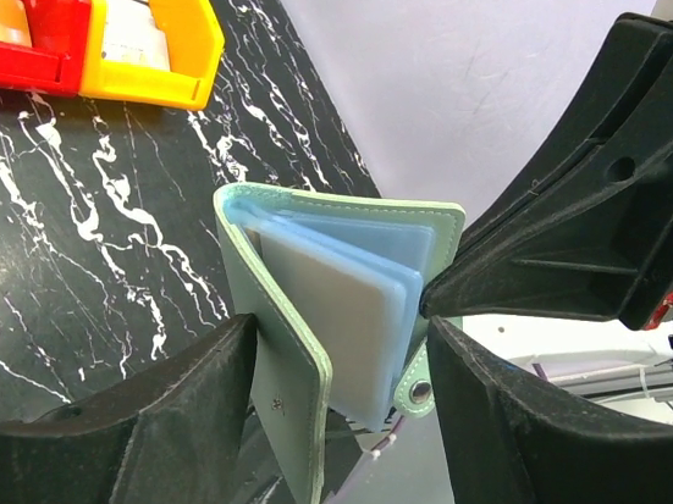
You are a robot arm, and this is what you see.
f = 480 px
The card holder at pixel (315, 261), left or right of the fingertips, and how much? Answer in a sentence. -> The left/right gap between the gripper fingers and the card holder at pixel (315, 261) measures 0.3 in to the left.
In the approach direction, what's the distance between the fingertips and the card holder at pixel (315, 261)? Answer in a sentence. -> In the gripper's forward direction, the gap from the tips to the card holder at pixel (315, 261) measures 0.5 in.
